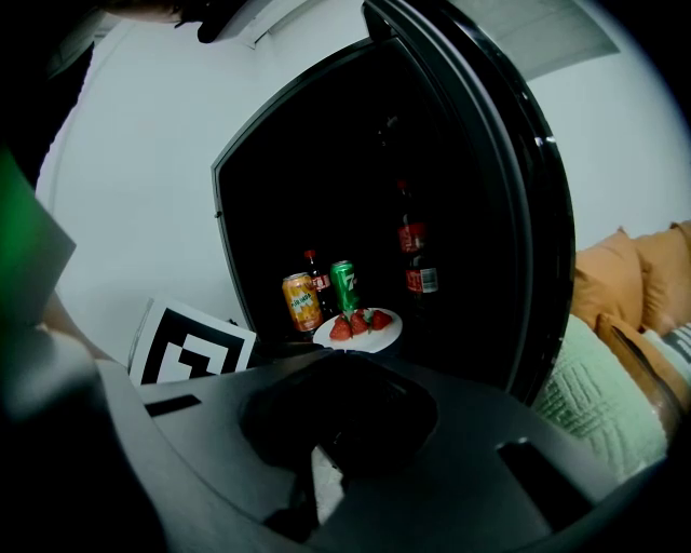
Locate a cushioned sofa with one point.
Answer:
(627, 356)

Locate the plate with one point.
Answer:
(366,345)

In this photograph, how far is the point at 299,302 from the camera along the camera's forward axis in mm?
301

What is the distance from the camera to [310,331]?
310 mm

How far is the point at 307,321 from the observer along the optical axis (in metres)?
0.307
